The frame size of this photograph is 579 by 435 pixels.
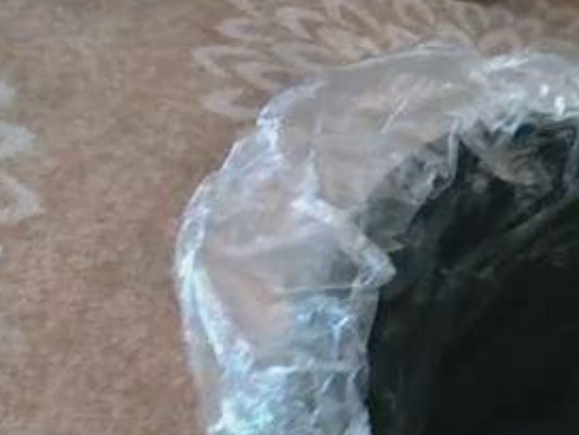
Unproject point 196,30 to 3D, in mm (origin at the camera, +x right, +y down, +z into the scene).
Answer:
(-75, -149, 686)

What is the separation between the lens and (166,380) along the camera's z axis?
469 mm

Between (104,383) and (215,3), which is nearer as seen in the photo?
(104,383)

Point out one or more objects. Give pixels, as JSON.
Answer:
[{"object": "crinkly clear liner", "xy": [293, 327]}]

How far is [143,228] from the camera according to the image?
53.9cm

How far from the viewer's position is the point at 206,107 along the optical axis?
630 mm

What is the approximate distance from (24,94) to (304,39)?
24.1 centimetres

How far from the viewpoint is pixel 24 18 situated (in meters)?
0.645

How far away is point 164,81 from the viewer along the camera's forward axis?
637 millimetres

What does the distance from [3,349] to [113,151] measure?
17.2 centimetres

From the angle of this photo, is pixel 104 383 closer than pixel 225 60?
Yes

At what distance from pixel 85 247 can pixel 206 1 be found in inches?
11.37

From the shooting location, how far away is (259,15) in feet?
2.371

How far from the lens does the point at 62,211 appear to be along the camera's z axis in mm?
532

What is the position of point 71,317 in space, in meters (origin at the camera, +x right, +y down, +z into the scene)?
(-0.126, 0.058, 0.481)

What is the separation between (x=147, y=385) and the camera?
46.5 cm

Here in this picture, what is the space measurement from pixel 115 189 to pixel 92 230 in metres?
0.039
